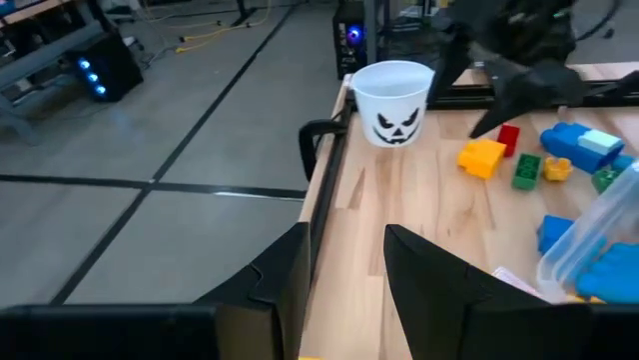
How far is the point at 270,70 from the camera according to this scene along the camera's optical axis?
305.1cm

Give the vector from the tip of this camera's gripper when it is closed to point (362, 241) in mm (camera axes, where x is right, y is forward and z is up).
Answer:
(50, 365, -66)

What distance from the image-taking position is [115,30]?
3.048m

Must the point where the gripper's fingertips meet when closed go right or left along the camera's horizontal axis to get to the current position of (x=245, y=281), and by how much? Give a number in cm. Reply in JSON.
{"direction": "left", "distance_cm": 2.6}

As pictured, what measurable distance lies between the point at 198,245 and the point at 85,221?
31.59 inches

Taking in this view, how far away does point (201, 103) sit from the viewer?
2753 mm

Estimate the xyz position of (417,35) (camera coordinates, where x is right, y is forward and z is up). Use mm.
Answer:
(802, 2680, 1229)

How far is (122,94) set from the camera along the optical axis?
10.107ft

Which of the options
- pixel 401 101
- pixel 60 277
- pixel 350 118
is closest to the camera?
pixel 401 101

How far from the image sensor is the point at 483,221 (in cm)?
47.0

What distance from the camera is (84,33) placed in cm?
292.0

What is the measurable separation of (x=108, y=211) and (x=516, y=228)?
6.977 ft

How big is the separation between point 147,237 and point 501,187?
1735 mm

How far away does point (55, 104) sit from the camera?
313.3 cm

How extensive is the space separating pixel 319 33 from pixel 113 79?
212.0cm

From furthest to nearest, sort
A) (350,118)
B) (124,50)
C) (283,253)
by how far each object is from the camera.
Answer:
(124,50)
(350,118)
(283,253)

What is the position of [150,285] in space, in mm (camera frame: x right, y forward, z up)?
(-795, 1490, -474)

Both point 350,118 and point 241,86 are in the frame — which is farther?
point 241,86

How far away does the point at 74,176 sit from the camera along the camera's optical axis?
2.222m

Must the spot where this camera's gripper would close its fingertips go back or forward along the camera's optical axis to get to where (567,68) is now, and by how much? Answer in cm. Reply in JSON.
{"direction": "forward", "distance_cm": 16.7}

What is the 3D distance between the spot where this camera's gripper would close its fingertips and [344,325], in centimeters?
31.8

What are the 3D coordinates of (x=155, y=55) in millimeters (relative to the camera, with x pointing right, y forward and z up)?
(-1956, 3773, 1500)

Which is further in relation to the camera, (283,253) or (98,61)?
(98,61)

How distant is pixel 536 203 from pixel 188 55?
3941mm

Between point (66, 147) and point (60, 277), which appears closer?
point (60, 277)

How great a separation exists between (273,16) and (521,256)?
4624mm

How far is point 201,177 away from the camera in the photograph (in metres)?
2.019
